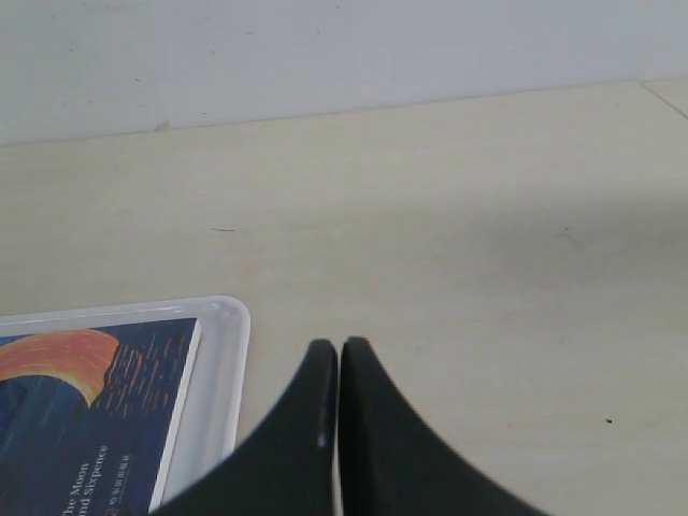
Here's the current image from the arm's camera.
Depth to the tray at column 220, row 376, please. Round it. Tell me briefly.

The distance between the lens and the tray at column 220, row 376 is 0.33 m.

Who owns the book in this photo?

I can't tell from the photo who owns the book.

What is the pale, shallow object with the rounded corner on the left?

A tray.

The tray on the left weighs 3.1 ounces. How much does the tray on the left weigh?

The tray on the left weighs 3.1 ounces.

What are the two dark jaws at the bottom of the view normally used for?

They are normally used for gripping and picking up objects.

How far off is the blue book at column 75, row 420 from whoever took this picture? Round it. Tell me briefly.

The camera is separated from the blue book at column 75, row 420 by 0.31 m.

